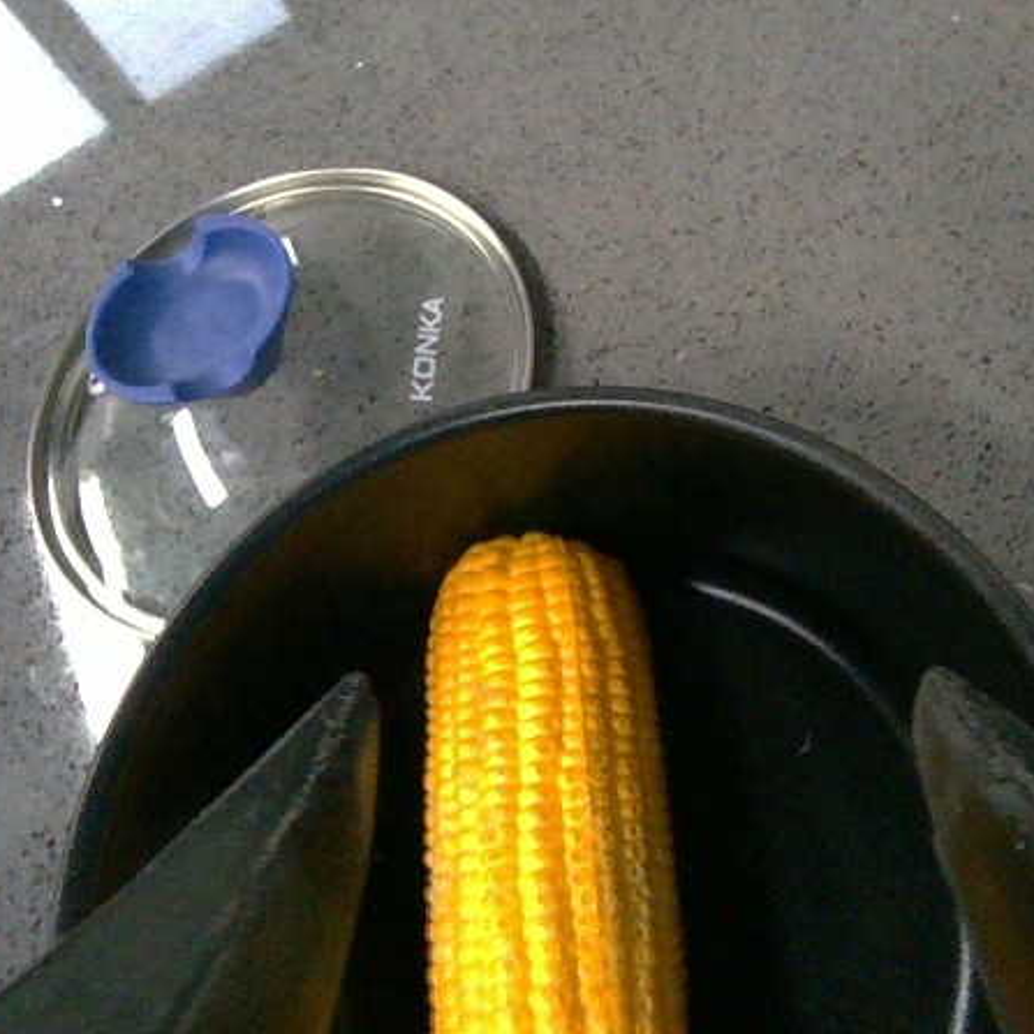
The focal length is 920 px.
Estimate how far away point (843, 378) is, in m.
0.257
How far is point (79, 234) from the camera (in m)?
0.344
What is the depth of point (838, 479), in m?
0.147
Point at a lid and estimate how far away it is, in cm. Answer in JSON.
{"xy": [230, 364], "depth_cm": 22.9}
